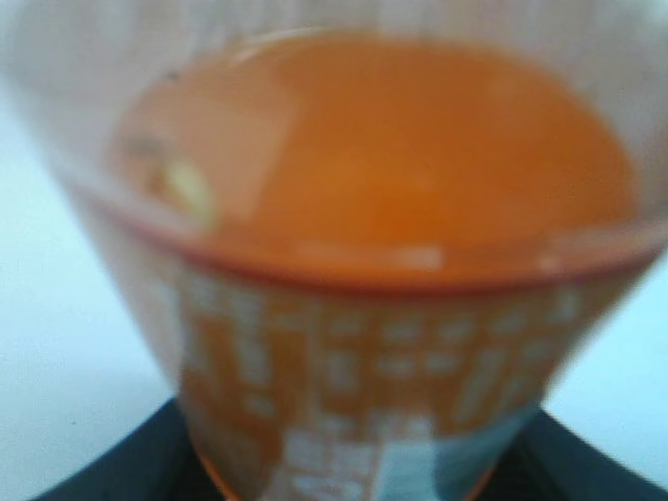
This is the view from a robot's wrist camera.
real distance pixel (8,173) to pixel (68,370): 129 mm
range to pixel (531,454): 76 mm
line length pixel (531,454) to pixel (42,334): 185 mm
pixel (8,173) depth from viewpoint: 262 mm
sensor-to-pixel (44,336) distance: 196 mm
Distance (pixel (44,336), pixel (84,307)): 17 mm
